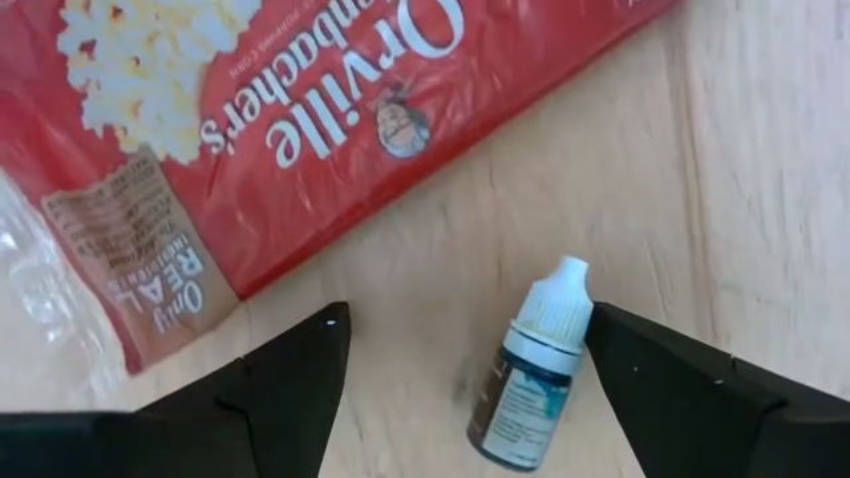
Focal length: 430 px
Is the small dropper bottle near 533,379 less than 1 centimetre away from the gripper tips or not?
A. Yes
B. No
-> B
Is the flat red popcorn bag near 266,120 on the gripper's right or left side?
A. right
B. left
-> B
